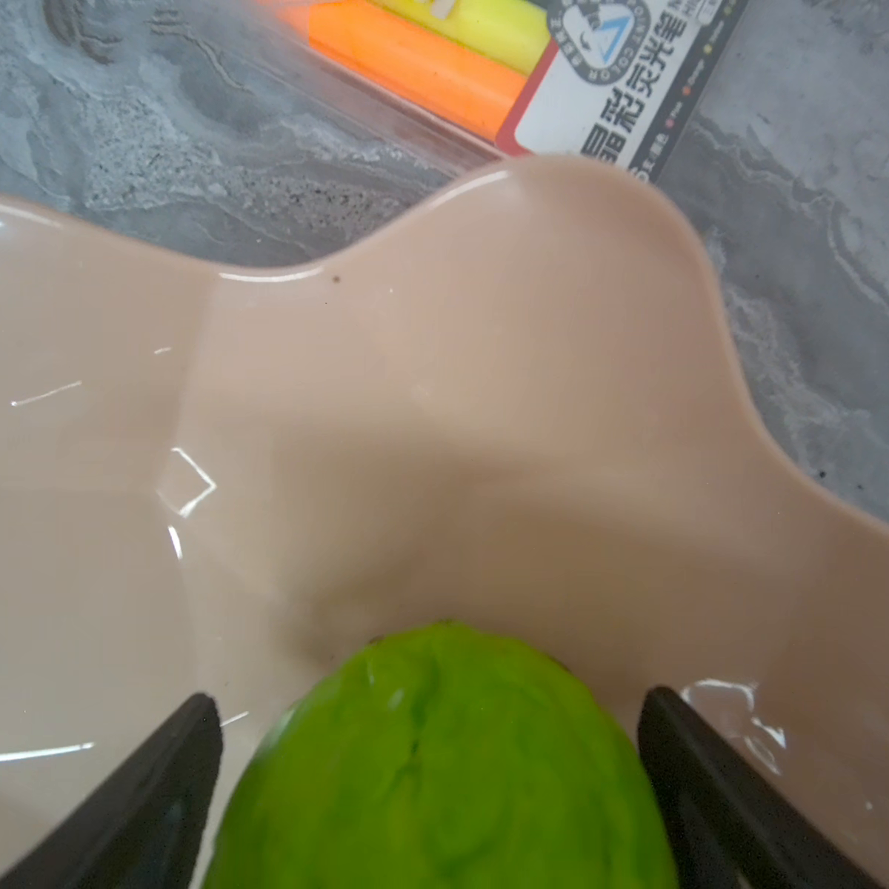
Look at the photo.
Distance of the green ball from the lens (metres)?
0.063
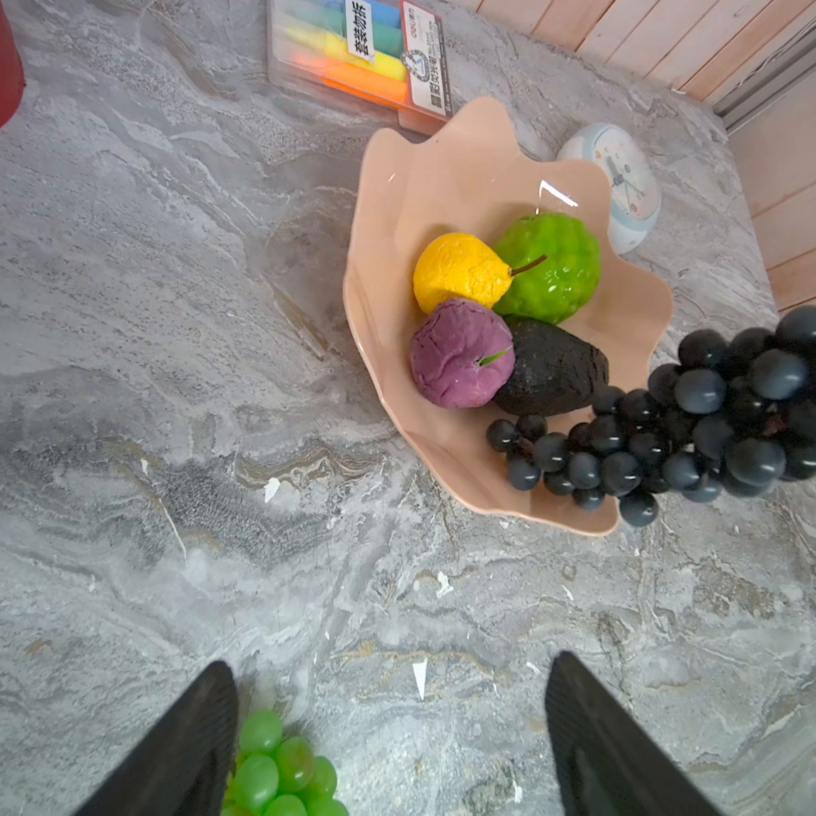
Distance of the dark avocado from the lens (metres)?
0.278
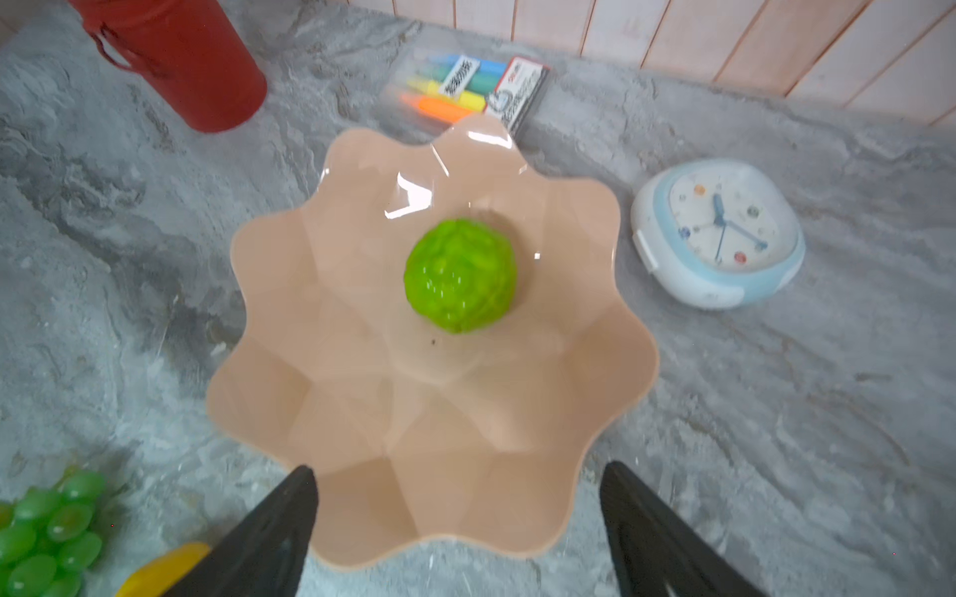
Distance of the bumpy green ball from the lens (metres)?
0.188
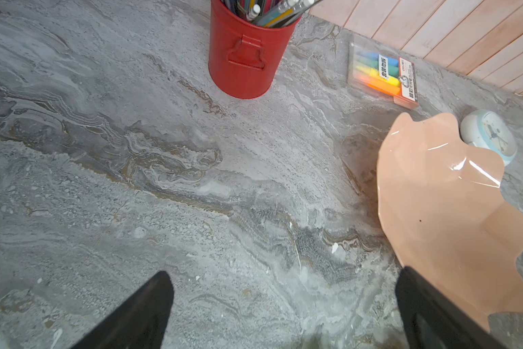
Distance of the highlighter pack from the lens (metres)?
0.397
